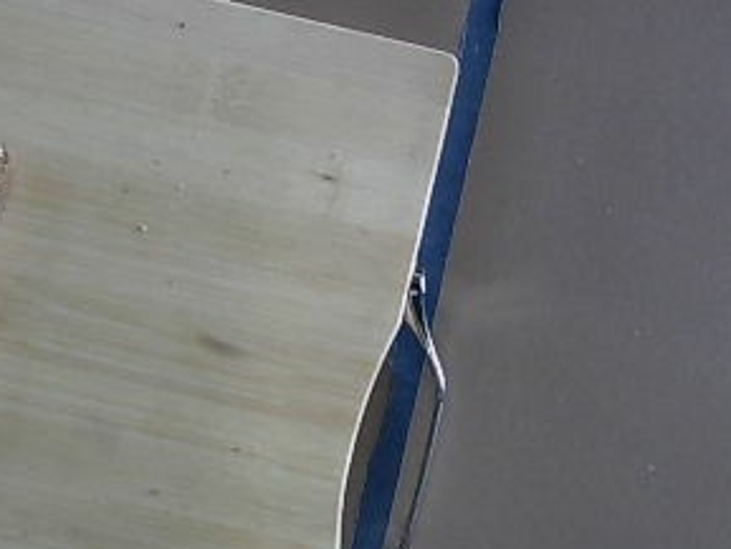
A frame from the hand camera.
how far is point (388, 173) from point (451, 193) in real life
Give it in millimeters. 23mm
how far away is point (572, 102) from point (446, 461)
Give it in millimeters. 119mm
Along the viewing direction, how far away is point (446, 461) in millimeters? 370mm
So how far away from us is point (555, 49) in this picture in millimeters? 359mm
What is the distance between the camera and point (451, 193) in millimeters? 363mm
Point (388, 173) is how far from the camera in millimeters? 354mm
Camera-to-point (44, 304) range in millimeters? 359mm
